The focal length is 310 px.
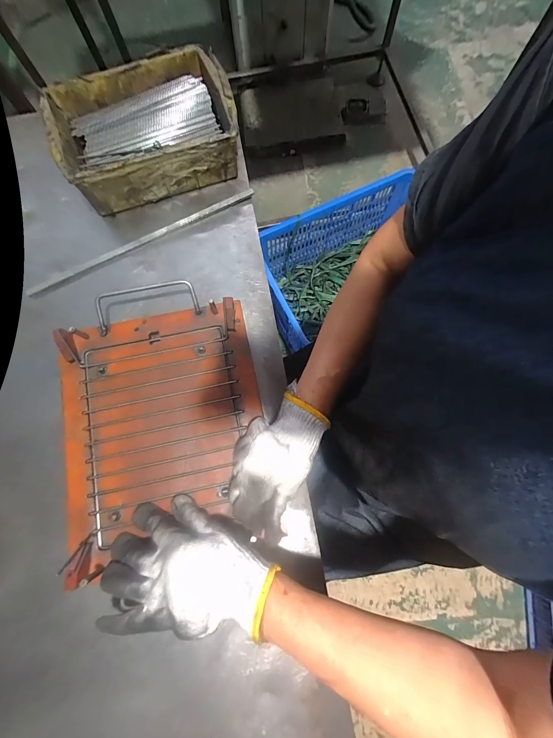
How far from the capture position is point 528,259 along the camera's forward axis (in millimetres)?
171

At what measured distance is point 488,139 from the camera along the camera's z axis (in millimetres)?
196

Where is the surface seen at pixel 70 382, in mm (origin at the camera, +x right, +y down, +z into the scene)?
(-265, 17, 394)

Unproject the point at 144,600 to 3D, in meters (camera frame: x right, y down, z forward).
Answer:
(-0.129, 0.225, 0.299)

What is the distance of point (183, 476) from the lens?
373 millimetres

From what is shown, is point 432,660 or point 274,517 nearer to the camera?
point 432,660

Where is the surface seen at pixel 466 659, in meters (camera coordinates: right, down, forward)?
(0.141, 0.216, 0.228)

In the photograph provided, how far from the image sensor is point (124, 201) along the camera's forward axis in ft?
1.496

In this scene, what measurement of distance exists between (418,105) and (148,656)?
6.442 ft

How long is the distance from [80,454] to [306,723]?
1.275 ft

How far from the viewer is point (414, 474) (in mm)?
265

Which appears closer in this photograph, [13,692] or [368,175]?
[13,692]

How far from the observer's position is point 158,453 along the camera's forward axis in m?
0.378

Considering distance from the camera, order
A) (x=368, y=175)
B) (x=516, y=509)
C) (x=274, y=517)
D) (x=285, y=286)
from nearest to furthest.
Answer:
1. (x=516, y=509)
2. (x=274, y=517)
3. (x=285, y=286)
4. (x=368, y=175)

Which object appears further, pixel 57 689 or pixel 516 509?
pixel 57 689

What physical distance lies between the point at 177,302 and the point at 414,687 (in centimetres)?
46.1

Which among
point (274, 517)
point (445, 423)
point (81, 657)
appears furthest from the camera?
point (81, 657)

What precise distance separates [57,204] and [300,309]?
2.580ft

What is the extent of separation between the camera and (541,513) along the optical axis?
0.575 feet

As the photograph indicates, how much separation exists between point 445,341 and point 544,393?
0.062 metres

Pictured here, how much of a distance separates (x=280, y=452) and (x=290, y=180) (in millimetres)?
1338

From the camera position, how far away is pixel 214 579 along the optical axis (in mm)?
284

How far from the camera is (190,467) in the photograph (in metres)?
0.375
